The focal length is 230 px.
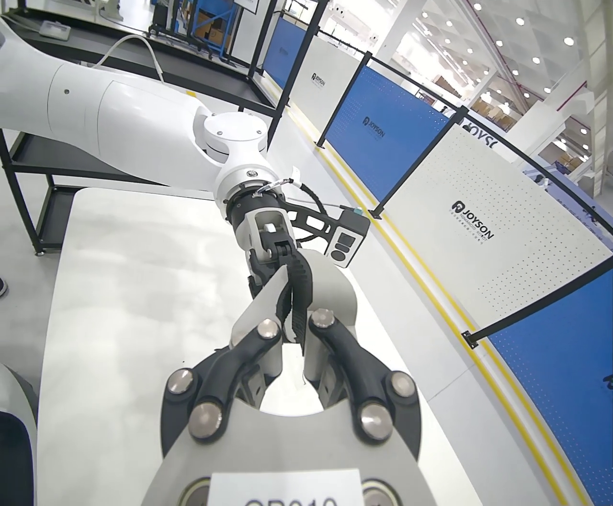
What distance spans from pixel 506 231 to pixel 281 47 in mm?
3064

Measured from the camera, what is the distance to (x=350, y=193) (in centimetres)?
209.3

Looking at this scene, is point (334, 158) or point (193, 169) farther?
point (334, 158)

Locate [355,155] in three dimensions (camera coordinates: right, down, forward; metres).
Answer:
(0.521, -0.844, 2.058)

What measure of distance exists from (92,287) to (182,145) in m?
0.248

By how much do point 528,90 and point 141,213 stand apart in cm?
823.1

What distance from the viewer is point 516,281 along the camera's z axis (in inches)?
54.95

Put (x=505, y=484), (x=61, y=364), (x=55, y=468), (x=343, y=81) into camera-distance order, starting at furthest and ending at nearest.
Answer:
(x=343, y=81) → (x=505, y=484) → (x=61, y=364) → (x=55, y=468)

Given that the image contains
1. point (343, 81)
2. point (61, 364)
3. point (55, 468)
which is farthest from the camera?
point (343, 81)

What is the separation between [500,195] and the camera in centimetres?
138.1

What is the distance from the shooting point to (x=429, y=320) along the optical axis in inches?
66.88

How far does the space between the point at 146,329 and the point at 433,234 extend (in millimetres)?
1853

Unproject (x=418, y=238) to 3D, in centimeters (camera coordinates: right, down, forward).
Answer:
(93.9, -8.2, 177.6)

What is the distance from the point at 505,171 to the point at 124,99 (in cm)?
187.1

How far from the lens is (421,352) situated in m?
1.444

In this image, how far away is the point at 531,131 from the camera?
14.031 ft

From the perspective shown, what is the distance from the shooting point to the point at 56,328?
0.276 m

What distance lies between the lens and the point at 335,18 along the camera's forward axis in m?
4.338

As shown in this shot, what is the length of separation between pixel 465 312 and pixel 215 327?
6.172 ft

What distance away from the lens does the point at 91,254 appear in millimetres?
351

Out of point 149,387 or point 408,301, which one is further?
point 408,301

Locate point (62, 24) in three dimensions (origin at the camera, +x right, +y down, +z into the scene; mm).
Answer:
(-652, -631, 551)

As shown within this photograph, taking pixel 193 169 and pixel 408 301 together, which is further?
pixel 408 301
